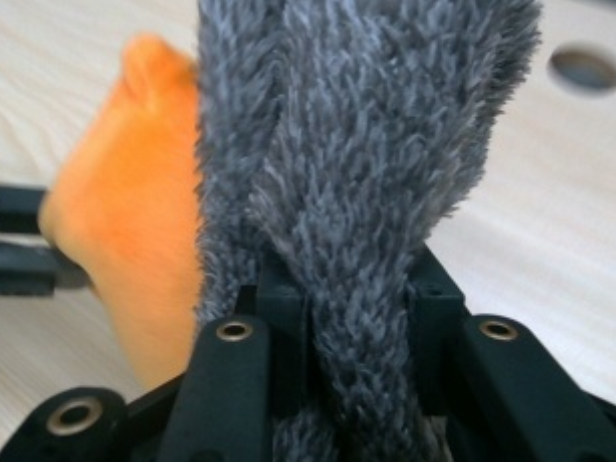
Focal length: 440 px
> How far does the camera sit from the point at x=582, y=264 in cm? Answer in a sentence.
The depth of the point at x=582, y=264 is 23.3 centimetres.
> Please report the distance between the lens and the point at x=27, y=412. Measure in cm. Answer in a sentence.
Along the camera's viewing axis, the point at x=27, y=412 is 19.8 centimetres out.
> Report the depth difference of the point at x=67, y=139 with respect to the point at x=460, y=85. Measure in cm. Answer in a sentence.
Relative to the camera, the point at x=67, y=139 is deeper than the point at x=460, y=85 by 20.9 centimetres.
